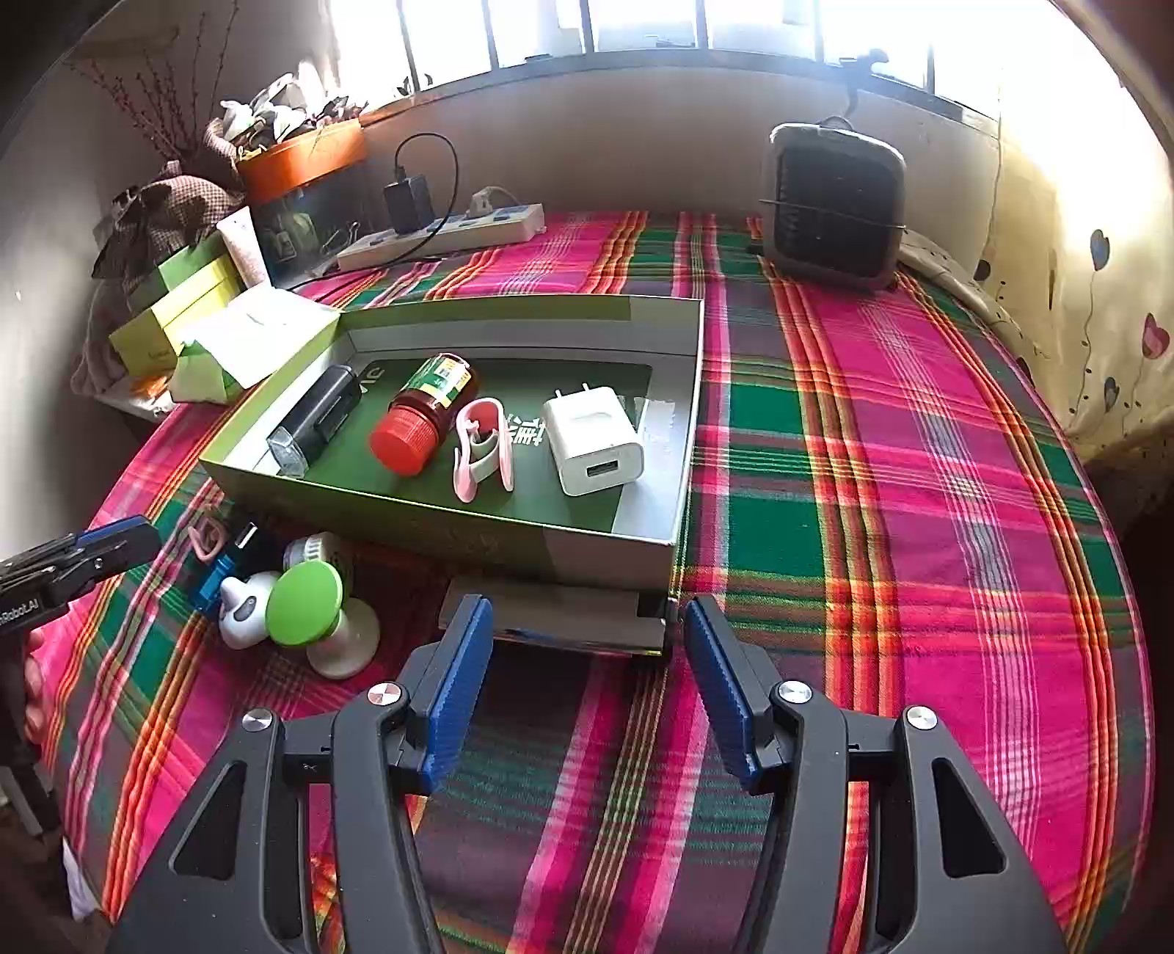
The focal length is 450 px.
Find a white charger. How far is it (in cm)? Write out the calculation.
Location: (595, 441)
Endpoints: (550, 449), (633, 426)
Size in the image = sqrt((633 - 550)^2 + (449 - 426)^2) = 86 px
Actual size: about 3.3 cm
Depth = focal length * actual size / size in the image = 450 * 3.3 / 86 = 17.3 cm
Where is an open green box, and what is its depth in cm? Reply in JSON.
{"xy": [661, 412], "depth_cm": 20.8}
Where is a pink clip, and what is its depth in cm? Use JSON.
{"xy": [481, 448], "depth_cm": 18.9}
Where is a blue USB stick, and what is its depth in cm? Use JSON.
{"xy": [217, 577], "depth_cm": 14.8}
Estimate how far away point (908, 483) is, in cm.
16.7
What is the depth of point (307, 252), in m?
0.52
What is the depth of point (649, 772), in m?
0.11
